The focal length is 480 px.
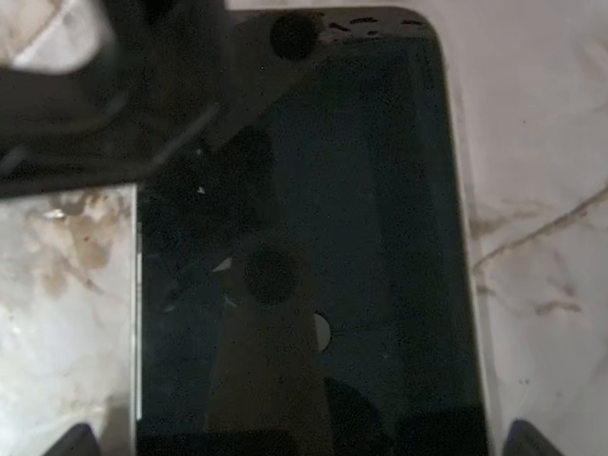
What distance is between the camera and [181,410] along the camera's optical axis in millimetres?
98

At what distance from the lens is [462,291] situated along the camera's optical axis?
0.105 metres

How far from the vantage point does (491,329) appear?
4.47 inches

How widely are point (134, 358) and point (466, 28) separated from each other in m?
0.109

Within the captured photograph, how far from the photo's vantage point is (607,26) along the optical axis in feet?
0.408

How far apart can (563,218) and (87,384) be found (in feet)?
0.374

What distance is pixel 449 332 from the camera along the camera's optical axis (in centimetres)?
10.4

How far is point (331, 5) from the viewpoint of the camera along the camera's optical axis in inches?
4.69

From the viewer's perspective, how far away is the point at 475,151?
0.386 ft

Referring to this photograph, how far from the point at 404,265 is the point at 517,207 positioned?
0.035 meters

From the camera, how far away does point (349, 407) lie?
101 mm

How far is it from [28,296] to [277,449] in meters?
0.061

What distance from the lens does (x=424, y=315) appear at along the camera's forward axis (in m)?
0.104

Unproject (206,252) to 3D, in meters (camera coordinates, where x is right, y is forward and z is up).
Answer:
(-0.020, 0.101, -0.004)

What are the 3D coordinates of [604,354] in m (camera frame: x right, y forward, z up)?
(0.069, 0.115, -0.026)

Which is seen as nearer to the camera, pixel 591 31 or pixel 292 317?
pixel 292 317

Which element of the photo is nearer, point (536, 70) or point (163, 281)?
point (163, 281)

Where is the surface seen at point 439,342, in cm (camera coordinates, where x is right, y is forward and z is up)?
(2.8, 10.3, -2.2)

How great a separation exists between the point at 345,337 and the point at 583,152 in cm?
7.5

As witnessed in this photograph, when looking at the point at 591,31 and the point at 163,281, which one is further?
the point at 591,31

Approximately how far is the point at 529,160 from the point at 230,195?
7.4cm
